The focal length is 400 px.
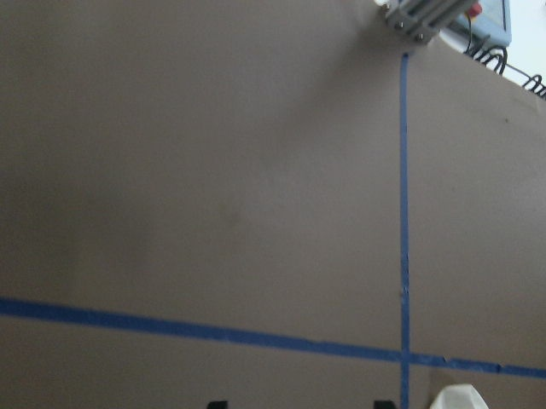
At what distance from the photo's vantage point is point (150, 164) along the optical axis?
0.935 ft

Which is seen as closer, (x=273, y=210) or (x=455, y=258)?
(x=273, y=210)

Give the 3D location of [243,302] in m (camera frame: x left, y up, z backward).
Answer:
(0.022, -0.069, -0.288)

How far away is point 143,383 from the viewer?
243 millimetres

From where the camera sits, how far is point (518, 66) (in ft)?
2.468

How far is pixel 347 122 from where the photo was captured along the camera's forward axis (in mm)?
389

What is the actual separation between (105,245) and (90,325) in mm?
49

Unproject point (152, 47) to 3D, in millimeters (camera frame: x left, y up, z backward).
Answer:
(96, 126, -314)

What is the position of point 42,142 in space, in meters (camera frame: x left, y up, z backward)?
(0.150, 0.042, -0.256)

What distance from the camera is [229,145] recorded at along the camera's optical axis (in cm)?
32.0

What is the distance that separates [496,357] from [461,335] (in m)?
0.050

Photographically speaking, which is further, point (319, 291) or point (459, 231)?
point (459, 231)

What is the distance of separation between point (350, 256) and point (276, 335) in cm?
9.8

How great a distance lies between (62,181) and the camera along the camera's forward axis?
25.5 centimetres

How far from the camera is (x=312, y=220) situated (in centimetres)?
33.7

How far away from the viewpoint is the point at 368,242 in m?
0.359

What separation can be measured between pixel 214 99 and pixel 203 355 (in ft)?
0.649

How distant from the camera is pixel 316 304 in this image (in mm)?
315

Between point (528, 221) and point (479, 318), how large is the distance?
0.169 meters

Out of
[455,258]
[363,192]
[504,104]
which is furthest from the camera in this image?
[504,104]

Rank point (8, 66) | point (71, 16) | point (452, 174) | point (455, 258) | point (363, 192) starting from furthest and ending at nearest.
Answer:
point (452, 174)
point (455, 258)
point (363, 192)
point (71, 16)
point (8, 66)

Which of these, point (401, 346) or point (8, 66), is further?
point (401, 346)

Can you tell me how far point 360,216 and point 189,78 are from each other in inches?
7.48
